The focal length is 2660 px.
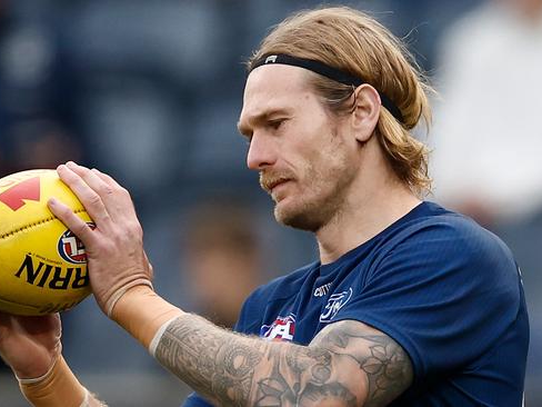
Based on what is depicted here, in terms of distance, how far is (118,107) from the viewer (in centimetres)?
1997

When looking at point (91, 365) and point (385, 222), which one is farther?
point (91, 365)

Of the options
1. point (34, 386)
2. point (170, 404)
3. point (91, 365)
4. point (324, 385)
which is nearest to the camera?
point (324, 385)

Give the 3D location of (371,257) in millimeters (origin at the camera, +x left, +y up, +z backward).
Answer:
(-347, -186, -9164)

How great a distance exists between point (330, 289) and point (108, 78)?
1062 cm

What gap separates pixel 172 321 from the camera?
876cm

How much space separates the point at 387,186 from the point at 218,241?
22.1 feet

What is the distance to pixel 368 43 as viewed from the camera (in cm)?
994

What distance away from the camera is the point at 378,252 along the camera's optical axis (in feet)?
29.9

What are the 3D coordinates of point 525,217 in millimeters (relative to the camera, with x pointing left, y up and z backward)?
(-1689, -92, -17608)

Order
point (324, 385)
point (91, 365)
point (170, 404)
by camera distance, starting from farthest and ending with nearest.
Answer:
point (91, 365) → point (170, 404) → point (324, 385)

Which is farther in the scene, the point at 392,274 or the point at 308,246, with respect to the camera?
the point at 308,246

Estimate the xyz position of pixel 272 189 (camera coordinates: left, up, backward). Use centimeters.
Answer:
(-1, 5, -970)

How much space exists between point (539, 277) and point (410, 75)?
7813 millimetres

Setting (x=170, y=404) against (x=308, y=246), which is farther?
(x=308, y=246)

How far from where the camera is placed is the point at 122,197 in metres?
9.13

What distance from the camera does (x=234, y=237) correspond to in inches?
645

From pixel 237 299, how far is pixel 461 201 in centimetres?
172

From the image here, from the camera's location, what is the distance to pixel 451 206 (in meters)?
16.6

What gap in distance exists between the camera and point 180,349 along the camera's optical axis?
8610 millimetres

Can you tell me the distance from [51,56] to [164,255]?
170cm

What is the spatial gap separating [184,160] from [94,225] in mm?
10484

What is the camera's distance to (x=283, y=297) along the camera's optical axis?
10.1m
